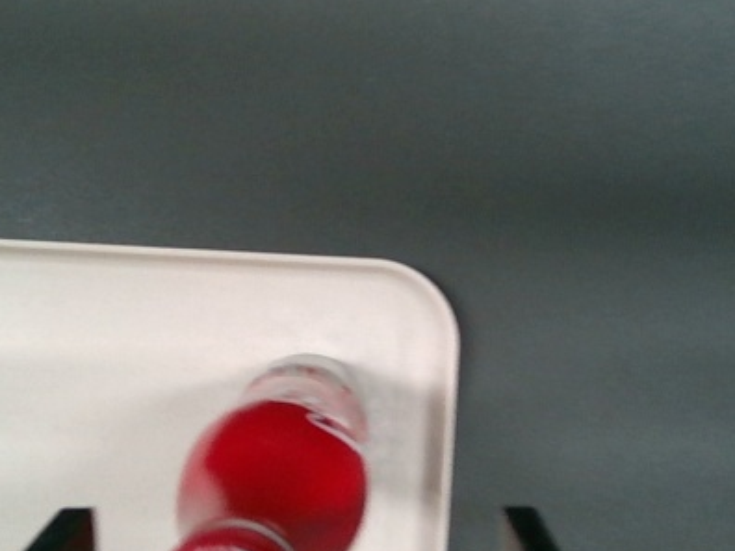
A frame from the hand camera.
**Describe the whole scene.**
A bottle with a bold label stands on a pale tray with rounded corners, which rests on a plain dark surface. The tray fills the lower left of the view, and the rest of the surface is empty. Two dark tips, probably the gripper's fingers, show at the bottom edge.

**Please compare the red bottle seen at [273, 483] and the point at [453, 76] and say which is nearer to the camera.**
The red bottle seen at [273, 483].

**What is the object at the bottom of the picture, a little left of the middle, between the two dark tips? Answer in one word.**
Bottle

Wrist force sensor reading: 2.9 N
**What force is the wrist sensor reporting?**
The wrist sensor is reporting a force of 2.9 N.

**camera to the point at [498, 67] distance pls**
0.309 m.

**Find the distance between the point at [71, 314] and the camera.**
0.299 m.

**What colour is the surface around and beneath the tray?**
Dark grey

